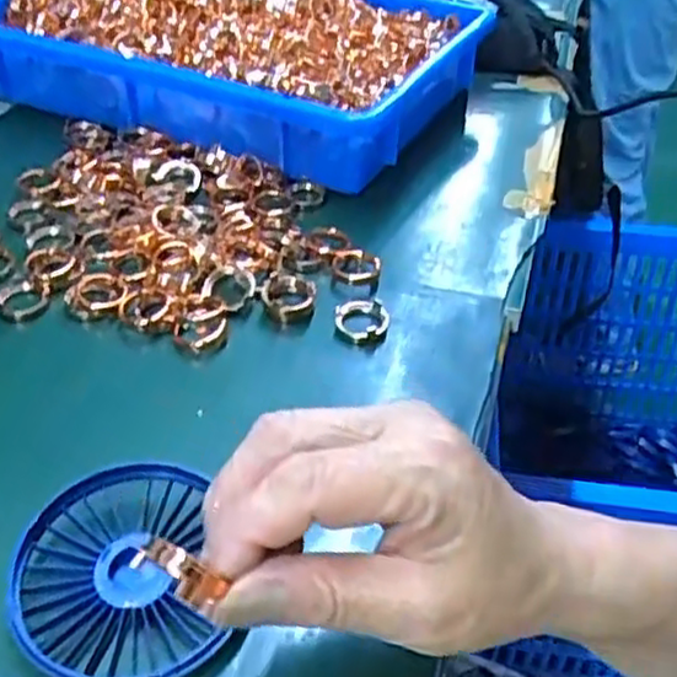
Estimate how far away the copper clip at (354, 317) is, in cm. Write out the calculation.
Edges: (333, 321), (389, 321)
Actual span ≈ 2.9 cm
Apparent span = 389 - 333 = 56 px
Focal length ≈ 840 px
Depth = focal length × actual span / apparent span = 840 × 2.9 / 56 = 43.5 cm
